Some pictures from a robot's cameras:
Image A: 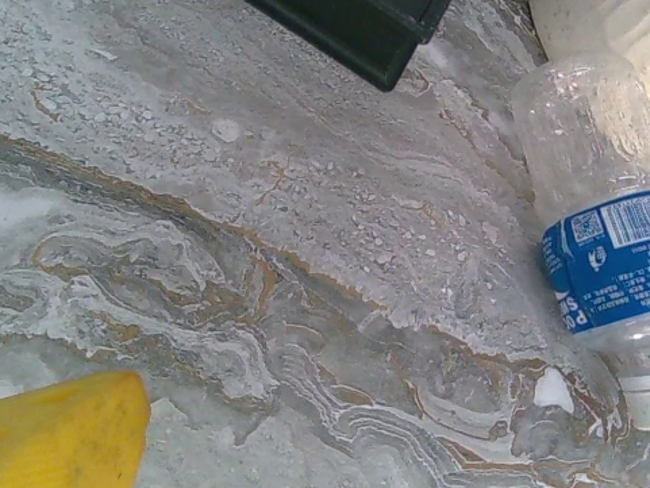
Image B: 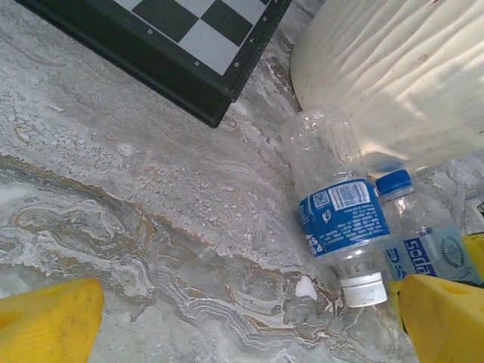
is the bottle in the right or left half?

Right.

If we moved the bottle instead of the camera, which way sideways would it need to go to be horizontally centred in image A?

Left.

